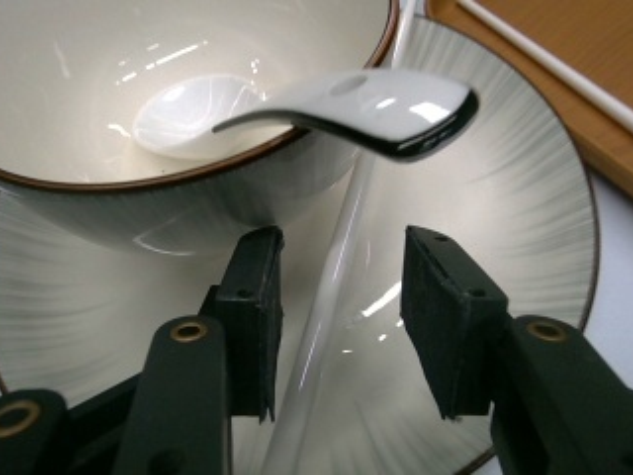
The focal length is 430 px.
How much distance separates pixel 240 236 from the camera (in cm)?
8.9

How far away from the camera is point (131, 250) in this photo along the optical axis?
10.5 cm

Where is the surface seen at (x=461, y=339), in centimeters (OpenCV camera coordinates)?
(2.4, 1.7, 7.2)

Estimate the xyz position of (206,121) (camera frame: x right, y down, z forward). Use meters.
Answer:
(-0.037, -0.039, 0.142)

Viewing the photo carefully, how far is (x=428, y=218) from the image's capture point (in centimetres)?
14.5

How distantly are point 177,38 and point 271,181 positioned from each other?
0.295 feet

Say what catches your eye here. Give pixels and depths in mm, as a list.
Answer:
- striped plate (515, 198): 138 mm
- cream bowl (80, 119): 130 mm
- ceramic spoon (355, 103): 66 mm
- white chopstick (335, 287): 134 mm

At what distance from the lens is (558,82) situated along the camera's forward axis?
0.584 feet

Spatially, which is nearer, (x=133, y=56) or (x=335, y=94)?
(x=335, y=94)

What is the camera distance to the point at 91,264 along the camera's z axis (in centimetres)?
14.2

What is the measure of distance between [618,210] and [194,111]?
0.490 feet

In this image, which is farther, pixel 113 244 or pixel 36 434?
pixel 113 244

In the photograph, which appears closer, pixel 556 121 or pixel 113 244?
pixel 113 244

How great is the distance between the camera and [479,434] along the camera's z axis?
8.9cm

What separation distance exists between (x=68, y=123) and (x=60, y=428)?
10.5cm

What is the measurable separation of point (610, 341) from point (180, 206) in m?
0.13

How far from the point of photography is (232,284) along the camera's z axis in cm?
7.4

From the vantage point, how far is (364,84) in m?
0.07
